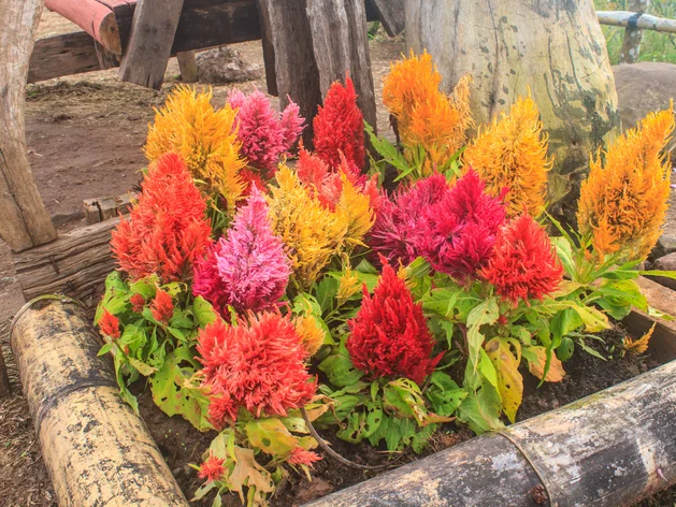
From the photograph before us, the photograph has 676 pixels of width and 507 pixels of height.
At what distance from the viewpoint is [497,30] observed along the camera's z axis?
9.44 ft

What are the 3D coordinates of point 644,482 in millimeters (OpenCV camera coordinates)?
(851, 637, 1723)

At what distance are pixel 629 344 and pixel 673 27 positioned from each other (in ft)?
14.1

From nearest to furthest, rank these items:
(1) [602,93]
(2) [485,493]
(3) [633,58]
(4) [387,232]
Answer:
1. (2) [485,493]
2. (4) [387,232]
3. (1) [602,93]
4. (3) [633,58]

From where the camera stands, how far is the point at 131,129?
5631 mm

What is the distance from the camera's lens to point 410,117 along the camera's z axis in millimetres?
2638

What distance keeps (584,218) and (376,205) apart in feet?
2.28

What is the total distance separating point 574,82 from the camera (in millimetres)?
2850

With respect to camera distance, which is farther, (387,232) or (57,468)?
(387,232)

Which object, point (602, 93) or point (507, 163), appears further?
point (602, 93)

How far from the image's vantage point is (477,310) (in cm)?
173

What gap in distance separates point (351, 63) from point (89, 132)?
3.37 metres

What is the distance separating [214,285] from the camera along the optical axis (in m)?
1.84

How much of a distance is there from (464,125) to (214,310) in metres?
1.56

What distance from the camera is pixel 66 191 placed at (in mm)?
4472

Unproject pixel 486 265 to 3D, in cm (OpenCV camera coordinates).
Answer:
(41, 3, 171)

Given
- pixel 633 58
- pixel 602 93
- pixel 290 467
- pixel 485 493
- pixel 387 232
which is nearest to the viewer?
pixel 485 493

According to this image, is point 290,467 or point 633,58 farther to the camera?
point 633,58

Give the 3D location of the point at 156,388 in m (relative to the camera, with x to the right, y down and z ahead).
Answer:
(-0.60, 0.44, 2.04)

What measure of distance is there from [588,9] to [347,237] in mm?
1801

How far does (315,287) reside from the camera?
7.24 ft

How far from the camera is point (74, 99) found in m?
6.48

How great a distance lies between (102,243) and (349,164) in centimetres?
112
